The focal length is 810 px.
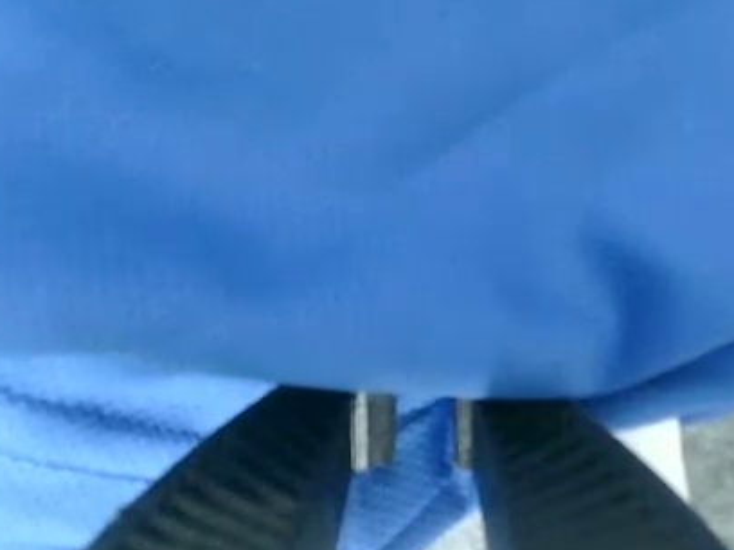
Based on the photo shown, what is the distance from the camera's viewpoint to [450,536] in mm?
144

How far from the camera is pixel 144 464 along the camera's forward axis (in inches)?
5.02

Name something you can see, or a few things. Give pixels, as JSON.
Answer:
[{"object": "blue shirt", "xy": [436, 65]}]

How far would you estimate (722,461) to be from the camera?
0.430 ft

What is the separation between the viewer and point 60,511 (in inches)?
5.19
